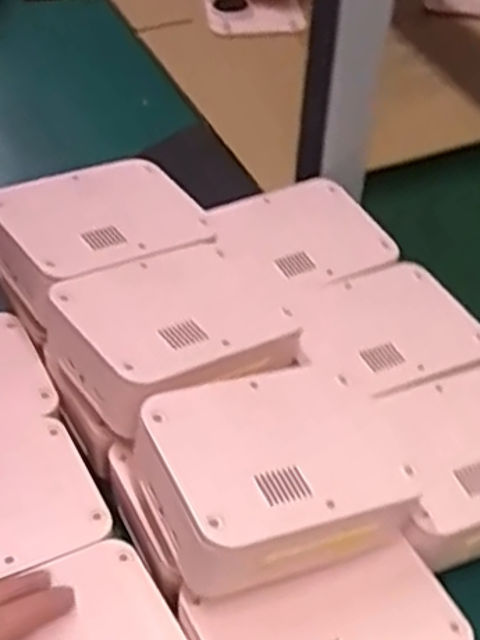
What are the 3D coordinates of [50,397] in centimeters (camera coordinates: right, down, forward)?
(-11.8, 4.9, 53.8)

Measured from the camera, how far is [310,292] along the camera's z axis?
22.82 inches

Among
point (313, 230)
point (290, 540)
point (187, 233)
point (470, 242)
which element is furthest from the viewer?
point (470, 242)

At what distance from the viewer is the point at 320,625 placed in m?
0.416

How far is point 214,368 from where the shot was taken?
18.44 inches

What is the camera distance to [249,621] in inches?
16.46

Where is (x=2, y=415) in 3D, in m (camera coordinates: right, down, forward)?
(-0.145, 0.058, 0.525)

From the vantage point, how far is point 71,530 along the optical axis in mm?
467

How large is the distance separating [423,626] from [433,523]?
56 mm

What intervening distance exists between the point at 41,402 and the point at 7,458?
45 mm

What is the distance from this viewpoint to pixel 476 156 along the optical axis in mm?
777

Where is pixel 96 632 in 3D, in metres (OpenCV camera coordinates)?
(-0.072, 0.156, 0.419)

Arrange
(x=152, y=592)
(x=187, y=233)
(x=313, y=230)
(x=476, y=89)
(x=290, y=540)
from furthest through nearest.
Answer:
(x=476, y=89)
(x=313, y=230)
(x=187, y=233)
(x=152, y=592)
(x=290, y=540)

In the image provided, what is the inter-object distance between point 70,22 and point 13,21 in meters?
0.063

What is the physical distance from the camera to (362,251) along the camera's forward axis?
0.612 metres

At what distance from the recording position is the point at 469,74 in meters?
0.953

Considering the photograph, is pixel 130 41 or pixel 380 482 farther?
pixel 130 41

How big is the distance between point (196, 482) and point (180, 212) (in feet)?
0.662

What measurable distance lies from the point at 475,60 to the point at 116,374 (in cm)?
65.0

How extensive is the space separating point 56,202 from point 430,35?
0.527 m

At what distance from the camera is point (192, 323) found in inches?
19.39

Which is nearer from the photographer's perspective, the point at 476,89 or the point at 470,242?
the point at 470,242

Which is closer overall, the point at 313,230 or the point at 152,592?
the point at 152,592
